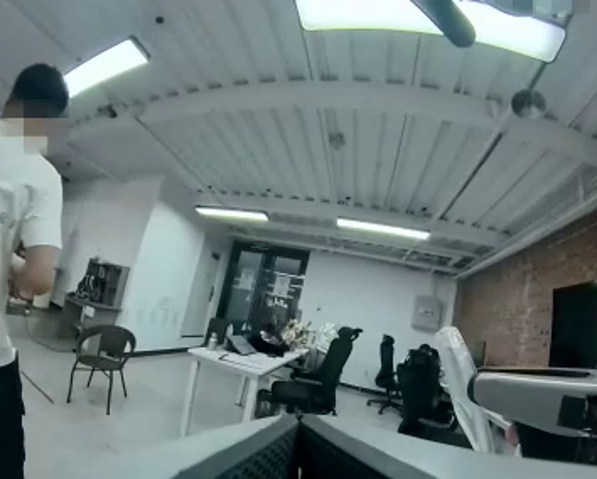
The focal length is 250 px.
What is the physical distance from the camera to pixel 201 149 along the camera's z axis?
9.895 feet

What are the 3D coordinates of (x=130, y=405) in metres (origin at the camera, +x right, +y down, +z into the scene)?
(-1.539, 1.435, 1.719)

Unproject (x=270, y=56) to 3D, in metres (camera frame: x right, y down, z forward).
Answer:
(-0.194, -1.350, 1.727)

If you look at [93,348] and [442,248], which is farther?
[442,248]

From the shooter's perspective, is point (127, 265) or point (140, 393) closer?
point (140, 393)

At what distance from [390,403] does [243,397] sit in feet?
7.680

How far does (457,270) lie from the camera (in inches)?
164.34

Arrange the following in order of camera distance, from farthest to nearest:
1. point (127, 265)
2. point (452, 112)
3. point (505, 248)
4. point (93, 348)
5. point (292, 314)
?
point (292, 314) → point (127, 265) → point (505, 248) → point (93, 348) → point (452, 112)

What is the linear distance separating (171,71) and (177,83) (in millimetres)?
135

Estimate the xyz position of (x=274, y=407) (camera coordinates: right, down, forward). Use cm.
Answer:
(-25.3, 170.9, 223.2)

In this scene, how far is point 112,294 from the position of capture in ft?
9.817

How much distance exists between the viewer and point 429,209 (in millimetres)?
3240

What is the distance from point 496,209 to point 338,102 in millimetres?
2401

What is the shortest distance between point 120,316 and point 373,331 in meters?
4.037

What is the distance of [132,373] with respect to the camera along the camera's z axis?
2.445 m

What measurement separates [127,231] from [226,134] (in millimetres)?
2147

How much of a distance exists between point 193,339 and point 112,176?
10.745 feet

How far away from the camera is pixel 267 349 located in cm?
235.0

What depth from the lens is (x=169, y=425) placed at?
1609 mm

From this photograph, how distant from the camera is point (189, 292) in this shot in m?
4.295

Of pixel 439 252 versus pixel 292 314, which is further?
pixel 292 314

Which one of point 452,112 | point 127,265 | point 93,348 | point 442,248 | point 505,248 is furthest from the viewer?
point 442,248

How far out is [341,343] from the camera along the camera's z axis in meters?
2.224
